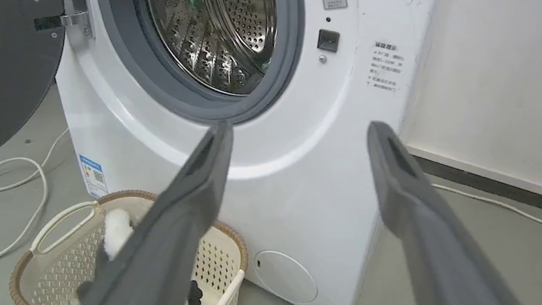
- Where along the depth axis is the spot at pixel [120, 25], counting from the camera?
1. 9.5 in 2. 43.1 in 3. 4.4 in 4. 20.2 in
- 4
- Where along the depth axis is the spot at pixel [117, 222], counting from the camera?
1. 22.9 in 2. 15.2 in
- 1
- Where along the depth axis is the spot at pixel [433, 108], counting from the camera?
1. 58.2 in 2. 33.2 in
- 2
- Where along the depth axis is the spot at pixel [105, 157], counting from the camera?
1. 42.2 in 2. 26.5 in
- 2
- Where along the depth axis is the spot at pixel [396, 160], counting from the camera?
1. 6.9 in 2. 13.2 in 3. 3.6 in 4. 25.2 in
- 3
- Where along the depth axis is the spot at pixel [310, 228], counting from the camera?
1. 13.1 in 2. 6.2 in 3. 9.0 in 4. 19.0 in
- 4
